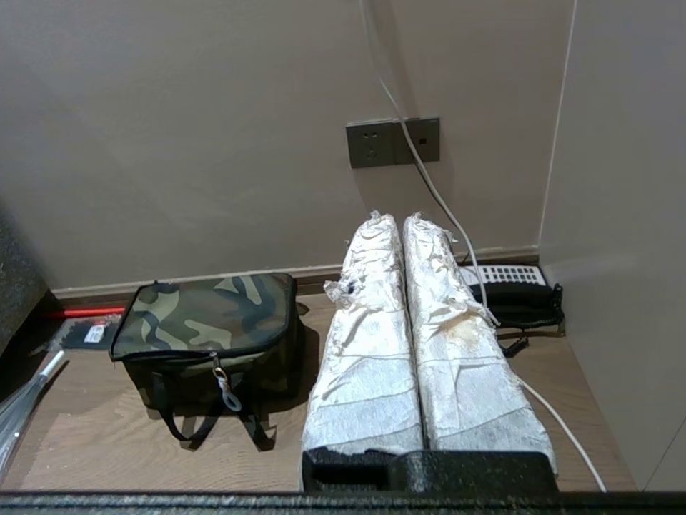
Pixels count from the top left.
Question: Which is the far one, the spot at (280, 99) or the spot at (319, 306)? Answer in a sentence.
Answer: The spot at (319, 306) is the farther one.

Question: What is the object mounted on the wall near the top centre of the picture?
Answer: A dark electrical socket panel.

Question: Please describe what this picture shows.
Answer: The picture shows a camouflage bag on a wood-toned floor beside two white-wrapped gripper fingers, with a pale cable, a dark socket panel on the wall and a few other items nearby.

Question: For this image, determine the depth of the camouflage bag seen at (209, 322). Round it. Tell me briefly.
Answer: Somewhere near 33 inches.

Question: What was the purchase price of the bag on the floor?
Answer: The price of the bag cannot be determined from the photo.

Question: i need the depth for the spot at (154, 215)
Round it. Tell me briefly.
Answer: Roughly 39 inches.

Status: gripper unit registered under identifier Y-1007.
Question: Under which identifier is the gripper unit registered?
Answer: The gripper unit is registered under identifier Y-1007.

